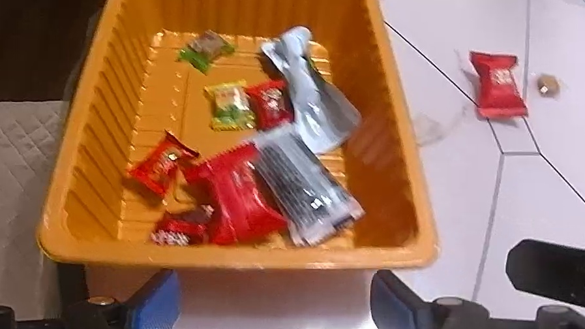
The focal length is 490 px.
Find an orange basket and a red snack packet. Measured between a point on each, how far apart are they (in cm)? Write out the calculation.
Orange basket: pixel (137, 93), depth ≈ 37.3 cm
Red snack packet: pixel (500, 99), depth ≈ 41.3 cm
Difference across the image ≈ 31.7 cm
Depth difference = 41.3 - 37.3 = 4.0 cm
Total distance = sqrt(difference across the image^2 + depth difference^2) = sqrt(31.7^2 + 4.0^2) = 32.0 cm
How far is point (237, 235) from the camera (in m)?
0.291
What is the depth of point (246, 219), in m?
0.294
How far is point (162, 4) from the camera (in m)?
0.406
